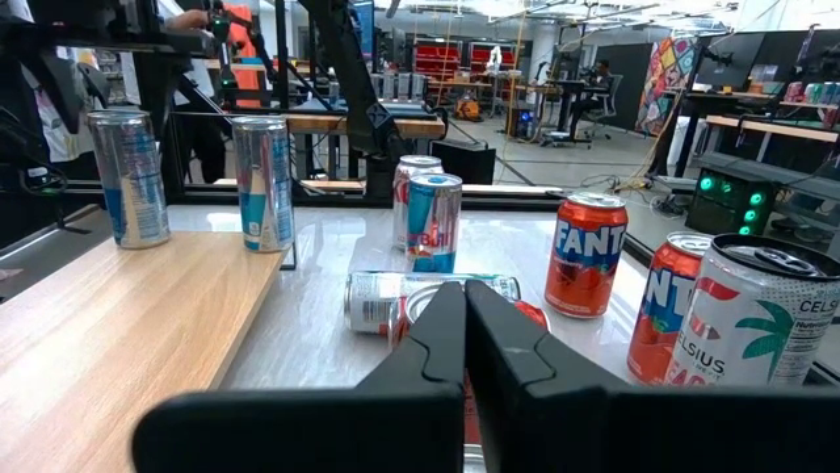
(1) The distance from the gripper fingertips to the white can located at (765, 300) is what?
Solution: approximately 0.175 m
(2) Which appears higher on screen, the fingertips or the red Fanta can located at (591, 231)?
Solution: the red Fanta can located at (591, 231)
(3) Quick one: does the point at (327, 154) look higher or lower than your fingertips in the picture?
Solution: higher
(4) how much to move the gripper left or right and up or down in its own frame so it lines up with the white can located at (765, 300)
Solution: 0.151 m to the right; 0.041 m down
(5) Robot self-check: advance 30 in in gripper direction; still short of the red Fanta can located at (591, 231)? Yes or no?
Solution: no
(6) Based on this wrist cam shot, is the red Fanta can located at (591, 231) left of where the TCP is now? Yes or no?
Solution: no
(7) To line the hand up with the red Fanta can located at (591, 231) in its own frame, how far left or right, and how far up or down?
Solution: 0.153 m to the right; 0.084 m down
